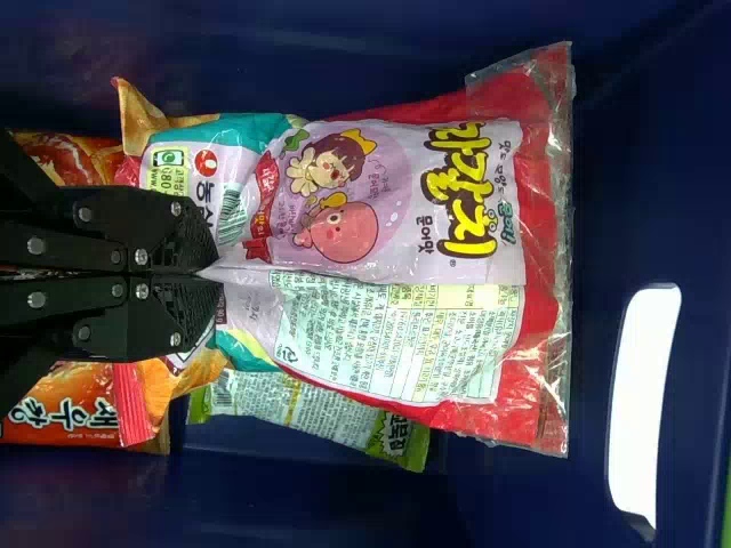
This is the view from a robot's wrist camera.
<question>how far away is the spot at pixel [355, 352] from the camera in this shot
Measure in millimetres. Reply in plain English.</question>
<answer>The spot at pixel [355, 352] appears at a camera distance of 160 millimetres.</answer>
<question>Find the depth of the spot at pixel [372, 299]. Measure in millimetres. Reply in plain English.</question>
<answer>From the lens, the spot at pixel [372, 299] is about 153 millimetres away.</answer>
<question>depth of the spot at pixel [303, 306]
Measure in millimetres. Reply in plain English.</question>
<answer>The spot at pixel [303, 306] has a depth from the camera of 157 millimetres.</answer>
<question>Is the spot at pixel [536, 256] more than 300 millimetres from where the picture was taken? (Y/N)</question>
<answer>N</answer>
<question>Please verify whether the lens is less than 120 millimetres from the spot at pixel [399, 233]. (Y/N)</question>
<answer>N</answer>
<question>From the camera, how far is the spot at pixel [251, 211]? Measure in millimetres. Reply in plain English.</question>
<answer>The spot at pixel [251, 211] lies at roughly 170 millimetres from the camera.</answer>
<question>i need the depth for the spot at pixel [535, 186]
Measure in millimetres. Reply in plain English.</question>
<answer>The spot at pixel [535, 186] sits 165 millimetres from the camera.</answer>
